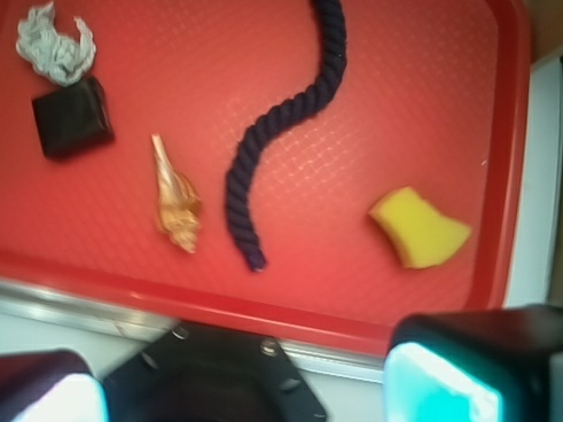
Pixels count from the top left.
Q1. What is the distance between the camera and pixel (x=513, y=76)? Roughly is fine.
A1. It's about 28 centimetres away.

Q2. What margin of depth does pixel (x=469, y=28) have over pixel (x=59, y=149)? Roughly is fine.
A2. Looks like 5 centimetres.

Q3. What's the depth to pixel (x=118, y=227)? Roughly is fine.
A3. Maybe 26 centimetres.

